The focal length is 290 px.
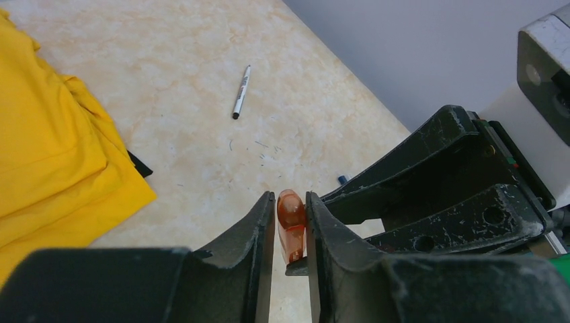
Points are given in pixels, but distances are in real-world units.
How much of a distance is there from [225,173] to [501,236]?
1.181ft

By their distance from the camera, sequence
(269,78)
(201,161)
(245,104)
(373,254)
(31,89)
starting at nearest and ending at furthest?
(373,254) → (31,89) → (201,161) → (245,104) → (269,78)

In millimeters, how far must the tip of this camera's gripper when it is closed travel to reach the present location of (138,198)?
254

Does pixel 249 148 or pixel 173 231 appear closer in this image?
pixel 173 231

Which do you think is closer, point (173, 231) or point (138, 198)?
point (138, 198)

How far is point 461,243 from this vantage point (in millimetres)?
129

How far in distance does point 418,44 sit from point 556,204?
0.65 meters

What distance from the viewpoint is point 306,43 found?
0.69 metres

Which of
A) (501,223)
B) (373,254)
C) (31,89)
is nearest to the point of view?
(373,254)

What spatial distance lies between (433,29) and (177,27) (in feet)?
1.77

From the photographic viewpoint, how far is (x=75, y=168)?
0.30 metres

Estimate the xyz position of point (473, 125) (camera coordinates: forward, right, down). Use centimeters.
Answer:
(14.2, 9.1, -1.8)

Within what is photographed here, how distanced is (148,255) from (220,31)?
23.74 inches

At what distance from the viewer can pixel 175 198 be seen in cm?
37.7

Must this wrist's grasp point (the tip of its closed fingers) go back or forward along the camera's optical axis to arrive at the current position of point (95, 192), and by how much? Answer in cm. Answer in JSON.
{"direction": "forward", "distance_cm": 15.1}

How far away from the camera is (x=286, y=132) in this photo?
0.53 m

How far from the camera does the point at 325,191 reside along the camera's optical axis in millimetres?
508

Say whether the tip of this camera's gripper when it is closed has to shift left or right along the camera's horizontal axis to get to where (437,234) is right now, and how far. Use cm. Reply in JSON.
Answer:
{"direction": "right", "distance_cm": 7.0}

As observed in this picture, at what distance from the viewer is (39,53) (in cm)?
37.7

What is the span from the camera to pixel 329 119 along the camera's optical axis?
1.978 feet

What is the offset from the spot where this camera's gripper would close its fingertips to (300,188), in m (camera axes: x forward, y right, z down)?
(0.334, 0.017, 0.025)

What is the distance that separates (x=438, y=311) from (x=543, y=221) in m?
0.13

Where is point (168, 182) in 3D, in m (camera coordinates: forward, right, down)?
(0.382, -0.160, 0.028)

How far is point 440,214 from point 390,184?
0.119 ft

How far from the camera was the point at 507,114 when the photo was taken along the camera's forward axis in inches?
5.63

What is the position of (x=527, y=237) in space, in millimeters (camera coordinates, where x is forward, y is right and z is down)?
(117, 97, 31)

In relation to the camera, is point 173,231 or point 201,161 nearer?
point 173,231
